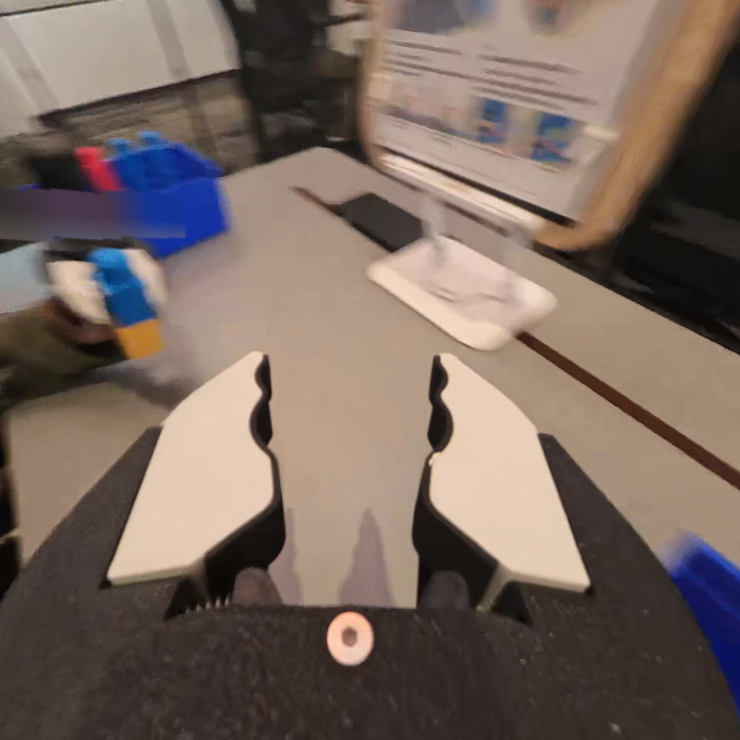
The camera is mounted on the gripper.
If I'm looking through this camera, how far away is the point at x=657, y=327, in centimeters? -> 49.9 cm
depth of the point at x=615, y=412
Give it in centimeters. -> 41.6 cm
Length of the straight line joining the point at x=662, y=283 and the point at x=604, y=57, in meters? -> 1.009 m
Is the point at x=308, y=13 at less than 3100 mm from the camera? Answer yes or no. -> yes
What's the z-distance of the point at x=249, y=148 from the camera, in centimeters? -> 299.4 cm
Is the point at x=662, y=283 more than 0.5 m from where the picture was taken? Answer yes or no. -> yes
